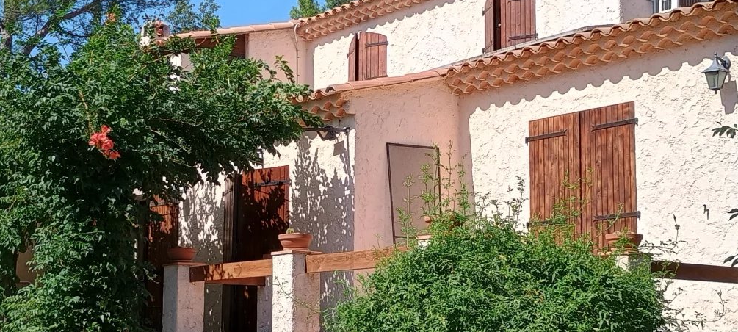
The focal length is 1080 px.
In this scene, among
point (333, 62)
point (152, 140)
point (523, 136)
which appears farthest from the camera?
point (333, 62)

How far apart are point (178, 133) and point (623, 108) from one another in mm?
4902

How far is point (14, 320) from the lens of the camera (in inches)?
435

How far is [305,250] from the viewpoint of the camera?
1077 cm

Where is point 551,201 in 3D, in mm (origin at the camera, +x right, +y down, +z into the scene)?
(2110, 413, 12732)

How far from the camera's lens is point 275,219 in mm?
13324

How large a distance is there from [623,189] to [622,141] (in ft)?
1.74

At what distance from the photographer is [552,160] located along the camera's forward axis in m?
12.9

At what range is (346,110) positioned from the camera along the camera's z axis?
12725mm

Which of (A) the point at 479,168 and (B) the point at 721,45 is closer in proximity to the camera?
(B) the point at 721,45

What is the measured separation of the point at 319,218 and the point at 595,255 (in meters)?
4.82

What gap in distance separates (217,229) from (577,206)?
449 centimetres

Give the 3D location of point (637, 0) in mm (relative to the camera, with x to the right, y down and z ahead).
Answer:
(3578, -2212, 14770)

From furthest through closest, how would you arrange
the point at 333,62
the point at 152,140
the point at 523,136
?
the point at 333,62
the point at 523,136
the point at 152,140

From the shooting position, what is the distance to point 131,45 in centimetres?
1161

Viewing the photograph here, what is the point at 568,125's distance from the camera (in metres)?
12.7

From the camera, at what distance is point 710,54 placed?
11.5 m

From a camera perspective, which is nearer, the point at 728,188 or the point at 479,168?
the point at 728,188

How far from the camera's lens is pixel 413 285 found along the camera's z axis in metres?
8.54

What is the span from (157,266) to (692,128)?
21.8 ft

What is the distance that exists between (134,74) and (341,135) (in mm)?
2764

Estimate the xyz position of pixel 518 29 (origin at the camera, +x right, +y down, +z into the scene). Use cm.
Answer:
(211, -194, 1553)
